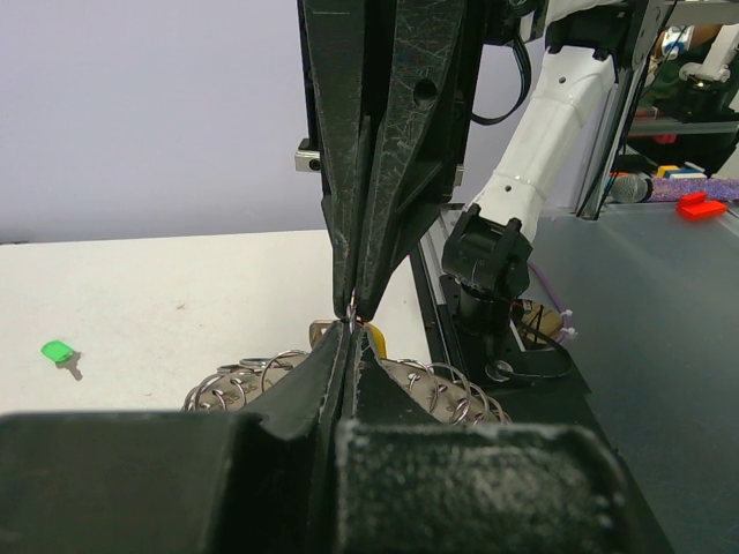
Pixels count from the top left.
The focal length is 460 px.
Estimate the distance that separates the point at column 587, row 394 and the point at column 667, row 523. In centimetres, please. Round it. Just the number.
13
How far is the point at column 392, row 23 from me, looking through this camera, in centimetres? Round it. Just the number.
16
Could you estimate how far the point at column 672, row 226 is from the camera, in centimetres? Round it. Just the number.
75
